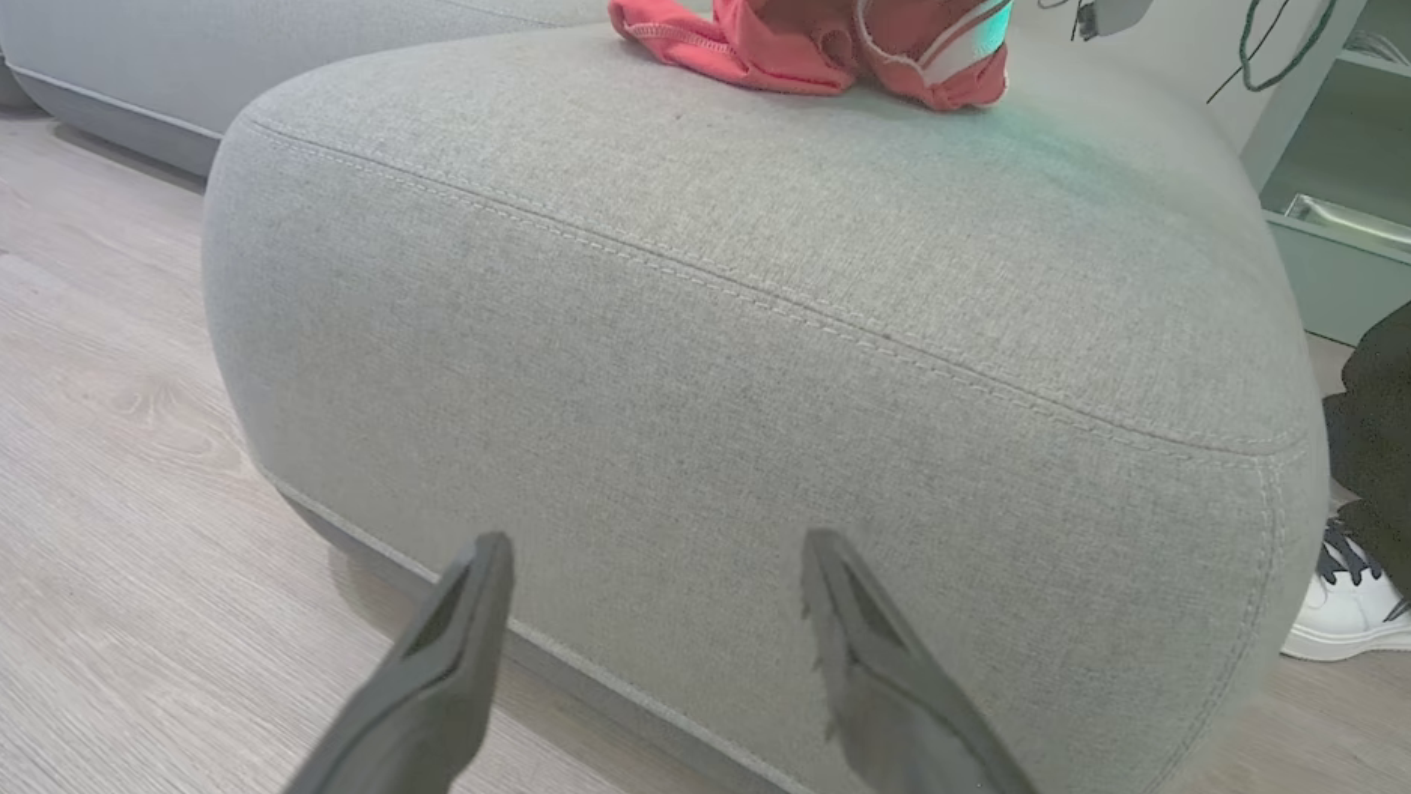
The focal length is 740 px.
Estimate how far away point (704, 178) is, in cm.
29.5
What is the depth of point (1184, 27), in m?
1.253
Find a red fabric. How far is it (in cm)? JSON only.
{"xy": [773, 45], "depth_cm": 36.0}
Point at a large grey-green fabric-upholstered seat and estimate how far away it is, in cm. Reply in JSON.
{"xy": [653, 316], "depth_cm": 27.8}
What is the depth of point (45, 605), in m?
0.508
